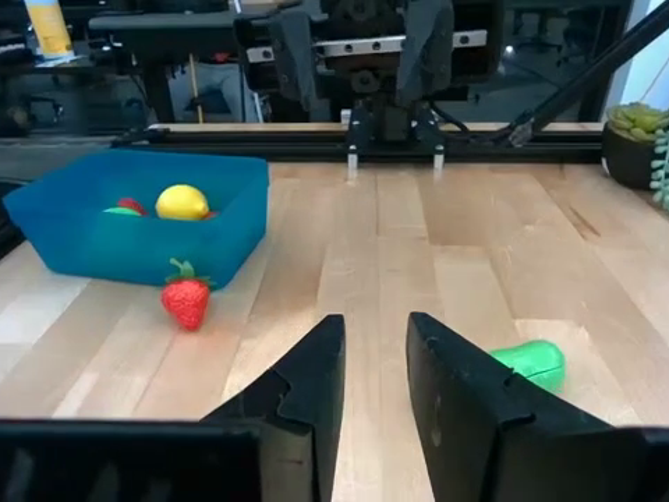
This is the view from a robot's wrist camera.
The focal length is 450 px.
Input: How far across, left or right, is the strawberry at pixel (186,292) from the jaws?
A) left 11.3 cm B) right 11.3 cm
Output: A) left 11.3 cm
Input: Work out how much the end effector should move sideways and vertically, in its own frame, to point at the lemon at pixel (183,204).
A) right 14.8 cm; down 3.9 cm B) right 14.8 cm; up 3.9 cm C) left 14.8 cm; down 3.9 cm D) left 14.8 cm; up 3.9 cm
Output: C) left 14.8 cm; down 3.9 cm
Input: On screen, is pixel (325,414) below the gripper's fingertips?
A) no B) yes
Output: B) yes
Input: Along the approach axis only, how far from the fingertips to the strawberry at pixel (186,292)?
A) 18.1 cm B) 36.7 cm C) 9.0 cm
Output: A) 18.1 cm
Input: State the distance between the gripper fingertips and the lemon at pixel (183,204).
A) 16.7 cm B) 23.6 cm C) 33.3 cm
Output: C) 33.3 cm
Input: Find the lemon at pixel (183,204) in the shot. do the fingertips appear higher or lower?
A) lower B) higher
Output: A) lower
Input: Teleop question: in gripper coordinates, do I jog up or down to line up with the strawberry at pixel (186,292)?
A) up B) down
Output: B) down
